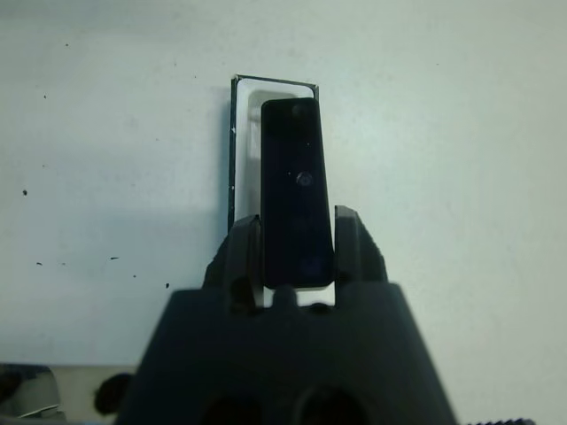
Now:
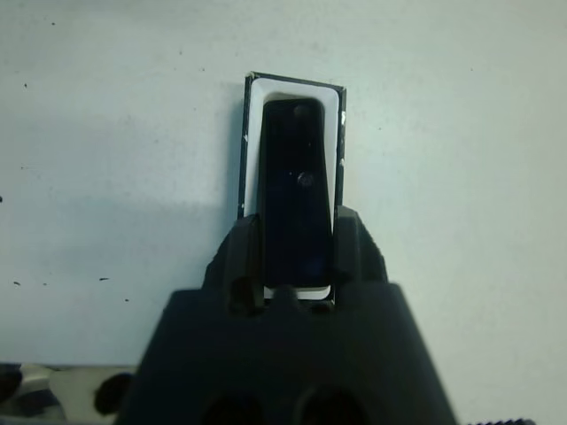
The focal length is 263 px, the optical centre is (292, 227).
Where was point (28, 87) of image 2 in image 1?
[44, 99]
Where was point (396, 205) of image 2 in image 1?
[376, 188]
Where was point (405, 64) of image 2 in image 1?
[377, 61]
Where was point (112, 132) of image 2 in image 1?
[118, 134]
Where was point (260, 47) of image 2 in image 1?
[244, 54]
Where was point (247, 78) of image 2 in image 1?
[233, 80]
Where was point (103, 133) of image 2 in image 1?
[109, 135]
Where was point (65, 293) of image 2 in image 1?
[79, 275]
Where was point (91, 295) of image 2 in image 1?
[102, 276]
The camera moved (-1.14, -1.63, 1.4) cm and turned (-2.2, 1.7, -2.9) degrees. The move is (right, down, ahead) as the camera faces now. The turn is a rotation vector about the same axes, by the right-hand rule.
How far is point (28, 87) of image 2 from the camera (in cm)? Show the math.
In image 1: (44, 99)
Lens distortion: too large to triangulate
Depth ≈ 12.1 cm
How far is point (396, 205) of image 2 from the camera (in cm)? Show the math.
In image 1: (376, 188)
Lens distortion: small
With the camera's turn undone = (376, 188) rotated by (2.2, -1.7, 2.9) degrees = (370, 182)
Parallax in x = 370 − 396 = -26 px
Pixels from centre = 370 − 292 = 78 px
Depth = (focal length × move right − pixels from centre × move ahead) / parallax = (263 × (-1.14) − 78 × 1.4) / (-26) = (-299.82 − 109.2) / (-26) = -409.02 / (-26) = 15.7 cm
